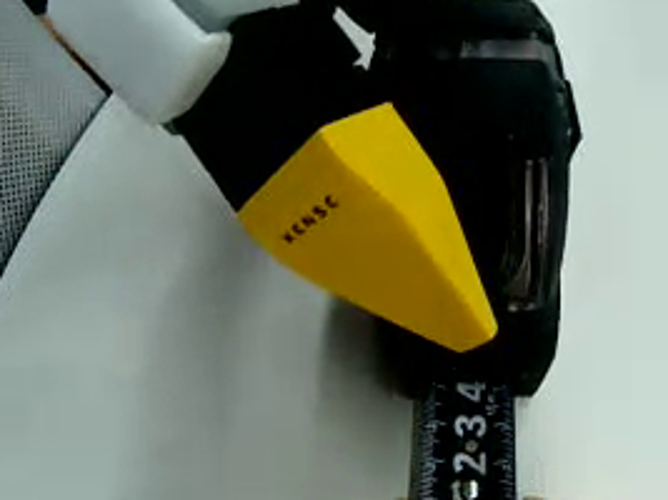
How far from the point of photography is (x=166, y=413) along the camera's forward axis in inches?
6.34

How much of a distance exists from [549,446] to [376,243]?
0.083m

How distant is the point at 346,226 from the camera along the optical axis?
8.4 centimetres

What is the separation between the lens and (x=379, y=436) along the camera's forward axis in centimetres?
14.1

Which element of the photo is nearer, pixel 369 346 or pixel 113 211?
pixel 369 346

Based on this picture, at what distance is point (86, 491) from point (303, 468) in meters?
0.078

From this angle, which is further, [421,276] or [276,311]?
[276,311]

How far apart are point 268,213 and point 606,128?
6.55 inches

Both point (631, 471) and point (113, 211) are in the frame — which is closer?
point (631, 471)

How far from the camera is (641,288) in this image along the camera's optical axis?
0.146 m

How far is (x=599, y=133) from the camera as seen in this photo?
19.2cm

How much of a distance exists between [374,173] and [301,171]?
0.011 metres

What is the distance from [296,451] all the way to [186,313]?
67 mm

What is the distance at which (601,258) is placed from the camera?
0.156m

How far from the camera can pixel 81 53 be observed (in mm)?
75

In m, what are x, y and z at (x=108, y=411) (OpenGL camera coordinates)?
(-0.080, -0.054, -0.166)

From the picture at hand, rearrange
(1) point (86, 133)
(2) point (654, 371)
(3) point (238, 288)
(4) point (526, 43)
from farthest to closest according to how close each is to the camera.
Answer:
(1) point (86, 133), (3) point (238, 288), (2) point (654, 371), (4) point (526, 43)

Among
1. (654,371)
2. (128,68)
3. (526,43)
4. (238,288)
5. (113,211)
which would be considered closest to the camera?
(128,68)

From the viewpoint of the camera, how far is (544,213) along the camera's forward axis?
0.334 ft

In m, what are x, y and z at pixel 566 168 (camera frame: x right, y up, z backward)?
(0.047, 0.017, -0.100)

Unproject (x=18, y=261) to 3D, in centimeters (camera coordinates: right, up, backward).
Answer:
(-15.7, -0.5, -22.9)

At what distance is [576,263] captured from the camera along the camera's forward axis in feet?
0.517

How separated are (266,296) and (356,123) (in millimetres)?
108
